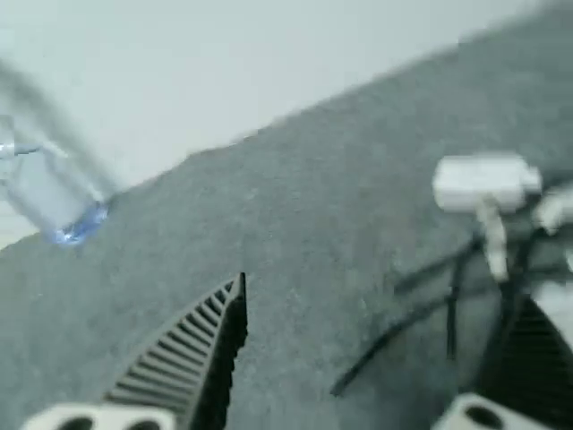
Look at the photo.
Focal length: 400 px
the spot at pixel column 98, row 326 z-depth (centimetres): 31.9
the spot at pixel column 534, row 210 z-depth (centimetres): 23.9
the spot at pixel column 284, row 31 z-depth (centimetres): 39.5
the spot at pixel column 292, row 312 z-depth (centimetres): 25.3
the spot at pixel column 39, row 60 z-depth (centimetres): 37.6
the spot at pixel column 279, row 289 z-depth (centimetres): 27.0
